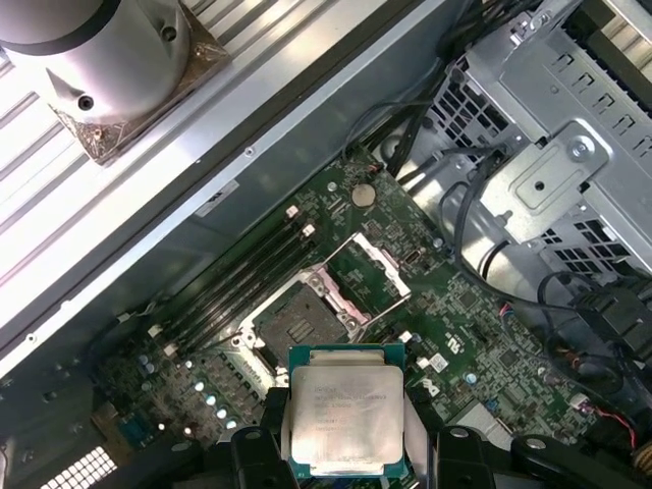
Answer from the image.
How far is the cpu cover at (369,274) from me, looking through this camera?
33.9 cm

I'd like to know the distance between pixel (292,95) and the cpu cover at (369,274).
18.0 cm

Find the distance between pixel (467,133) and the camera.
32.5 cm

